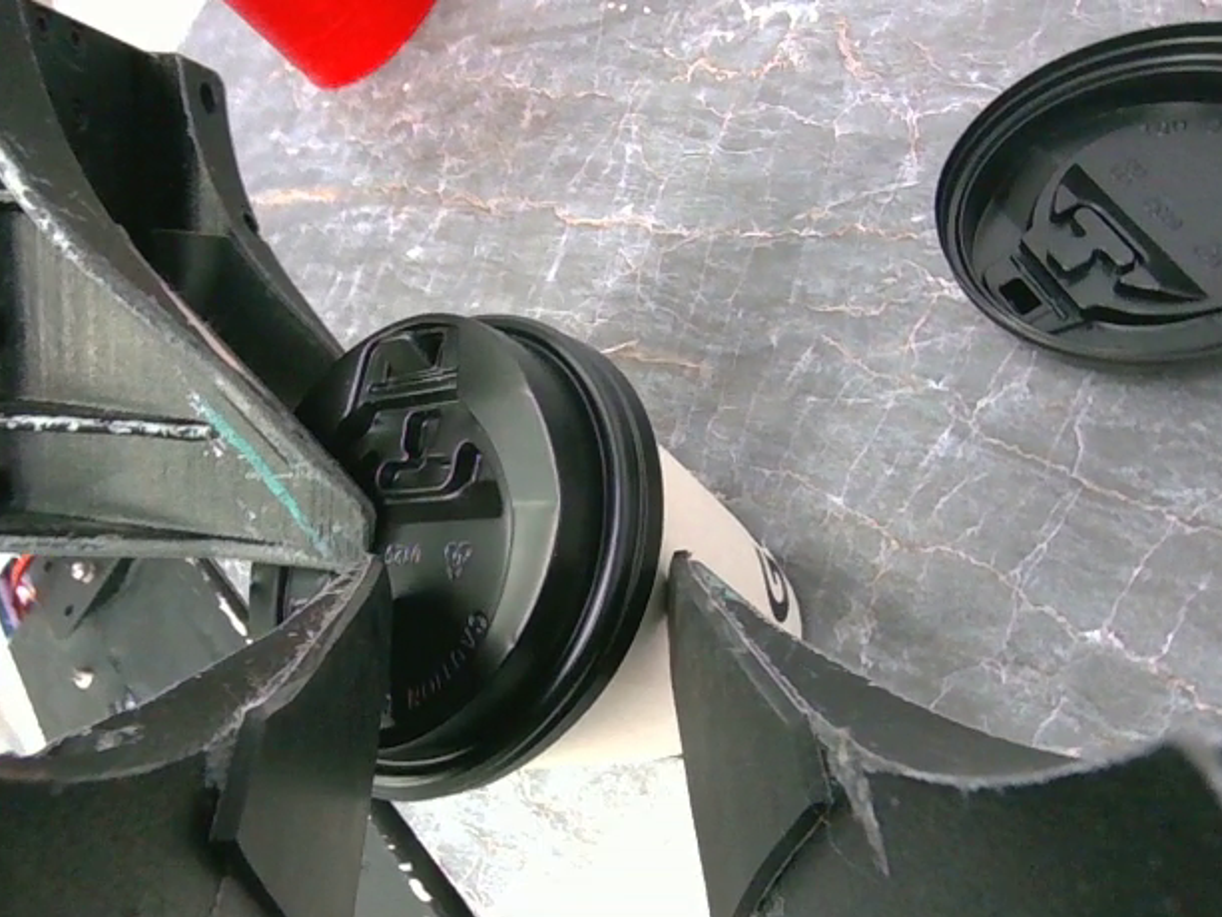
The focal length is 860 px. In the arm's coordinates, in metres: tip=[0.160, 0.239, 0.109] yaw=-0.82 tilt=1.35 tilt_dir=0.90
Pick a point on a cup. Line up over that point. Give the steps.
Cup: at (477, 417)
Going straight down, the gripper lands at: (530, 578)
Error right in the picture ≈ -0.002 m
Error up in the picture ≈ 0.025 m
Picture right, in the arm's axes = (cos(yaw), sin(yaw)) = (cos(-0.82), sin(-0.82)) = (0.682, -0.731)
Picture up, in the arm's axes = (-sin(yaw), cos(yaw)) = (0.731, 0.682)
Move = error right · picture right + error up · picture up = -0.002 · (0.682, -0.731) + 0.025 · (0.731, 0.682) = (0.017, 0.019) m
Goal = tip + move = (0.160, 0.239) + (0.017, 0.019) = (0.177, 0.258) m
Distance to move = √(0.017² + 0.019²) = 0.025 m
Lined up already (within 0.02 m)? 0.025 ≥ 0.02, so no
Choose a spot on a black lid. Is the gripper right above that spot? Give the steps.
Black lid: at (1163, 204)
Going straight down, the gripper lands at: (530, 578)
Error right in the picture ≈ 0.117 m
Error up in the picture ≈ 0.101 m
Picture right, in the arm's axes = (cos(yaw), sin(yaw)) = (cos(-0.82), sin(-0.82)) = (0.682, -0.731)
Picture up, in the arm's axes = (-sin(yaw), cos(yaw)) = (0.731, 0.682)
Move = error right · picture right + error up · picture up = 0.117 · (0.682, -0.731) + 0.101 · (0.731, 0.682) = (0.154, -0.017) m
Goal = tip + move = (0.160, 0.239) + (0.154, -0.017) = (0.314, 0.222) m
Distance to move = √(0.154² + (-0.017)²) = 0.155 m
Lined up (within 0.02 m)? 0.155 ≥ 0.02, so no
